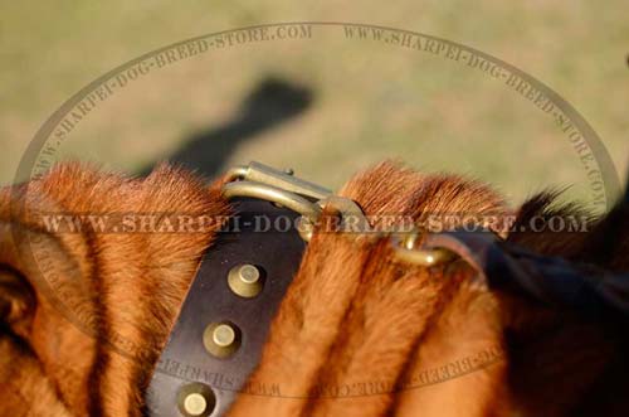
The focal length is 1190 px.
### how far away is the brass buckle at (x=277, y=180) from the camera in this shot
53 cm

